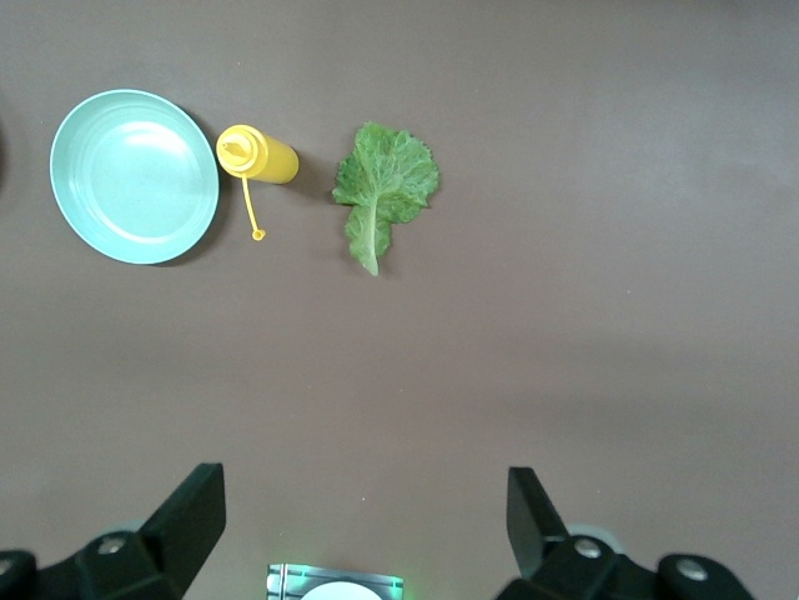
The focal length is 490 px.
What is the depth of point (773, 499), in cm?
66.7
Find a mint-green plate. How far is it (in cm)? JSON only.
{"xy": [134, 175], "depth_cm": 58.3}
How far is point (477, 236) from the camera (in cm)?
59.8
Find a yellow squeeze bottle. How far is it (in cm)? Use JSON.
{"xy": [251, 155], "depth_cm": 43.6}
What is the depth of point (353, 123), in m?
0.573
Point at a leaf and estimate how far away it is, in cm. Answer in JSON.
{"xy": [387, 180], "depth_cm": 56.6}
